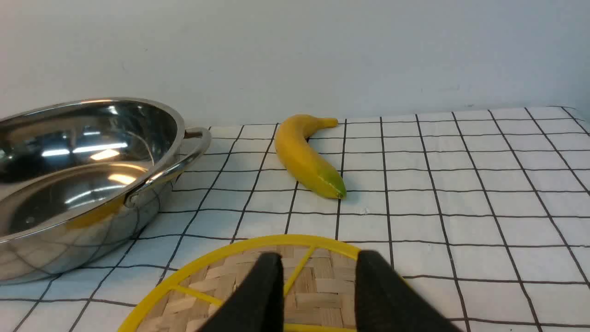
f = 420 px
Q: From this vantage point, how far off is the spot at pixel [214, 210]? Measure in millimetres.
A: 424 millimetres.
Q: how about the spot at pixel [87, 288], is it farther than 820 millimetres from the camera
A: No.
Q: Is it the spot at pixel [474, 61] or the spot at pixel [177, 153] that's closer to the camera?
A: The spot at pixel [177, 153].
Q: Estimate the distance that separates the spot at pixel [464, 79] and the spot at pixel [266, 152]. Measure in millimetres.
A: 270 millimetres.
